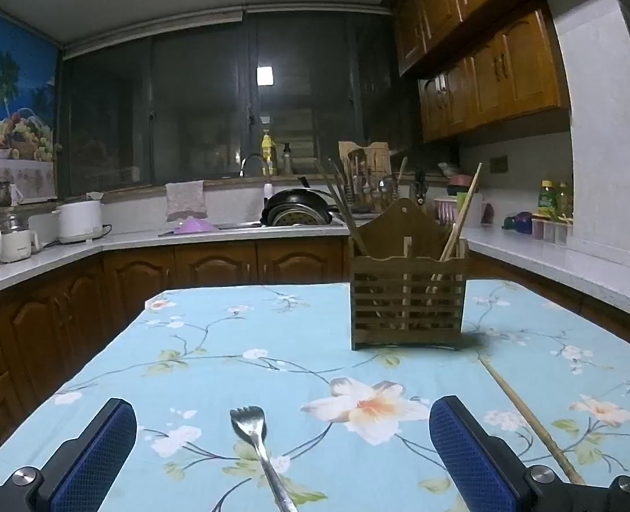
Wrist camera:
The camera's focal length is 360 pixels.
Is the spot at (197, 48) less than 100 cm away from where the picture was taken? no
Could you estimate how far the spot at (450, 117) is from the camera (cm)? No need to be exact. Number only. 183
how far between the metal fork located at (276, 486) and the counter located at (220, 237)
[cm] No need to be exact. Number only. 139
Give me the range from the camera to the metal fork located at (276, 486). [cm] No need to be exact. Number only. 22
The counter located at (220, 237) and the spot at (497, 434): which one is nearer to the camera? spot at (497, 434)
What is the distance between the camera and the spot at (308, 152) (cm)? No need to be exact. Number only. 235
